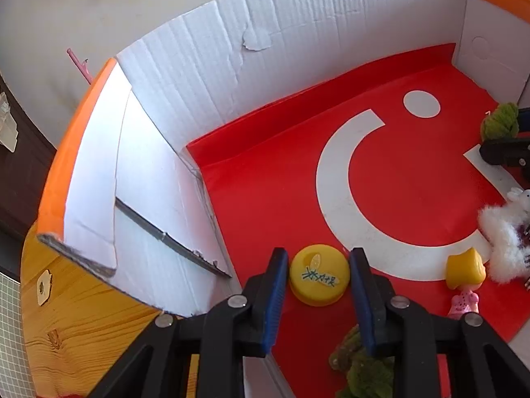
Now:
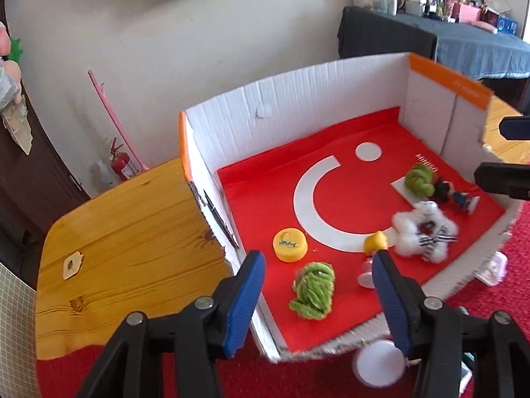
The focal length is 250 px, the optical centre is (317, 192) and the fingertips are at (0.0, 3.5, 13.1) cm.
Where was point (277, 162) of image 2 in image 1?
[285, 122]
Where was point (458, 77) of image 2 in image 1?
out of view
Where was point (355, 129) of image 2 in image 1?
[398, 70]
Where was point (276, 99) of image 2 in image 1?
[277, 18]
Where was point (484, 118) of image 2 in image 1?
out of view
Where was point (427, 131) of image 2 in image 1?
[494, 80]
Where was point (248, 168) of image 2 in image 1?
[236, 136]
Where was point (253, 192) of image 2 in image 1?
[250, 175]
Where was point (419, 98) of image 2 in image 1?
[483, 34]
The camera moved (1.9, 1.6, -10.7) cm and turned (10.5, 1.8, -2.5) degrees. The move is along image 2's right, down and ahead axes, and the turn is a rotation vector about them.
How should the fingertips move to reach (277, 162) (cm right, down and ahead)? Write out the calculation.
In image 1: (285, 122)
Lens distortion: small
Without the rotation = (285, 122) rotated by (-10.5, -1.8, 2.5) degrees = (280, 168)
Parallax in y = 168 - 162 = 6 px, too small to triangulate
Depth ~ 28.9 cm
Right of the camera = (x - centre x) * depth / focal length = (277 - 317) * 28.9 / 250 = -4.6 cm
Down from the camera = (y - centre y) * depth / focal length = (162 - 192) * 28.9 / 250 = -3.5 cm
From the fingertips = (right, down, depth) - fingertips = (-4.6, -3.5, 28.9) - (0.0, 3.5, 13.1) = (-4.6, -7.0, 15.8) cm
Between the fingers? no
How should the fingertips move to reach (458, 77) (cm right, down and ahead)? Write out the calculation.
In image 1: out of view, so can't triangulate
Depth ~ 21.8 cm
Right of the camera ~ 15.2 cm
Down from the camera ~ -12.4 cm
From the fingertips = (right, down, depth) - fingertips = (15.2, -12.4, 21.8) - (0.0, 3.5, 13.1) = (15.2, -15.9, 8.7) cm
Between the fingers? no
